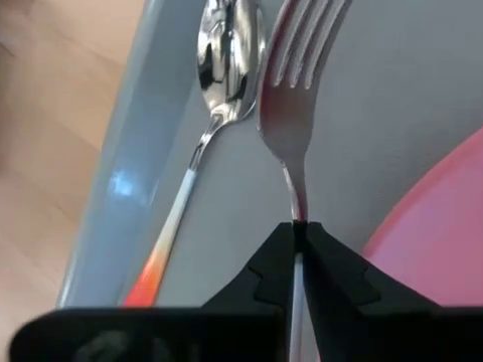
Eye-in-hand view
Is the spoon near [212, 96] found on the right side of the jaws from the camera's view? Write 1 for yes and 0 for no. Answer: 0
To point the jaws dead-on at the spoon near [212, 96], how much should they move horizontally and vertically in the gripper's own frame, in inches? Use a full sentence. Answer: It's 1.4 in to the left and 1.6 in up in the gripper's frame.
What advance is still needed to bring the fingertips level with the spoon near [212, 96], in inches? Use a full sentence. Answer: The approach-axis offset between the TCP and the spoon near [212, 96] is 2.0 in.
